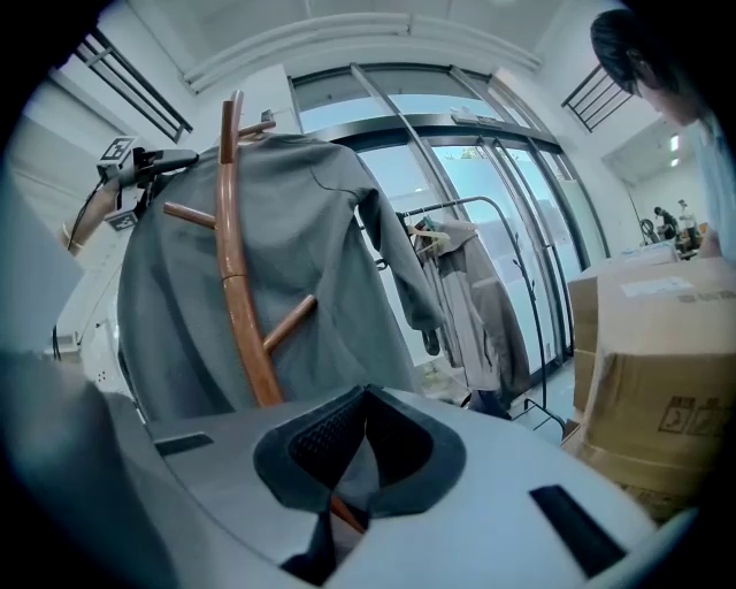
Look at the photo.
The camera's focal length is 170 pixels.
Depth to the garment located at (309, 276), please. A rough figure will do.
Roughly 24 centimetres.
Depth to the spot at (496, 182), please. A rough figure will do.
Roughly 123 centimetres.
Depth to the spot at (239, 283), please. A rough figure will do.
Roughly 17 centimetres.
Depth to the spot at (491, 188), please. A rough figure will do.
Roughly 123 centimetres.
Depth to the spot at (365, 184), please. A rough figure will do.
Roughly 27 centimetres.
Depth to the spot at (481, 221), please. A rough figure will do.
Roughly 120 centimetres.
